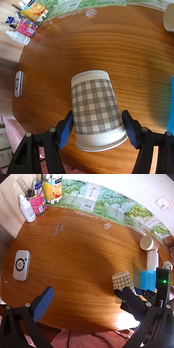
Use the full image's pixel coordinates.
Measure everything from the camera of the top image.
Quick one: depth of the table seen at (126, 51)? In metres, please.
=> 0.144 metres.
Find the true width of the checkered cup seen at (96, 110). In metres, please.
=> 0.052 metres.
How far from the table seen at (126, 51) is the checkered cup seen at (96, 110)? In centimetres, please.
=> 11.8 centimetres.
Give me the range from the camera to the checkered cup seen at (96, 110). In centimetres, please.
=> 8.4 centimetres.
